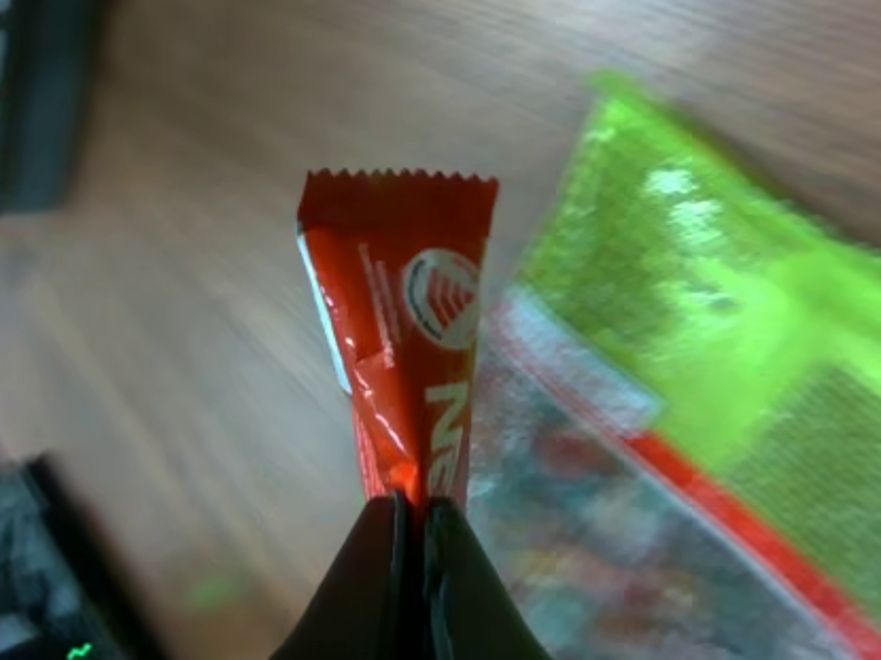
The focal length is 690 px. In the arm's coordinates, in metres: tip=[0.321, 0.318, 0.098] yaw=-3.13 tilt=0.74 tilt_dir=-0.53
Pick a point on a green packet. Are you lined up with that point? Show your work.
Green packet: pixel (875, 391)
Where the gripper would land if lowered vertically: (648, 401)
Offset right in the picture ~ 0.045 m
Offset up in the picture ~ 0.007 m
Picture right, in the arm's axes = (cos(yaw), sin(yaw)) = (cos(-3.13), sin(-3.13)) = (-1.000, -0.012)
Picture up, in the arm's axes = (-sin(yaw), cos(yaw)) = (0.012, -1.000)
Move = offset right * picture right + offset up * picture up = 0.045 * (-1.000, -0.012) + 0.007 * (0.012, -1.000) = (-0.045, -0.008) m
Goal = tip + move = (0.321, 0.318) + (-0.045, -0.008) = (0.276, 0.310) m
Length of the move = sqrt((-0.045)**2 + (-0.008)**2) = 0.046 m
Lined up (within 0.02 m)? 0.046 >= 0.02, so no
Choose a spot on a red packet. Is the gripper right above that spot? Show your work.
Red packet: pixel (393, 226)
Where the gripper would land if lowered vertically: (648, 401)
Offset right in the picture ~ -0.004 m
Offset up in the picture ~ 0.041 m
Picture right, in the arm's axes = (cos(yaw), sin(yaw)) = (cos(-3.13), sin(-3.13)) = (-1.000, -0.012)
Picture up, in the arm's axes = (-sin(yaw), cos(yaw)) = (0.012, -1.000)
Move = offset right * picture right + offset up * picture up = -0.004 * (-1.000, -0.012) + 0.041 * (0.012, -1.000) = (0.004, -0.041) m
Goal = tip + move = (0.321, 0.318) + (0.004, -0.041) = (0.325, 0.277) m
Length of the move = sqrt(0.004**2 + (-0.041)**2) = 0.041 m
Lined up (within 0.02 m)? 0.041 >= 0.02, so no
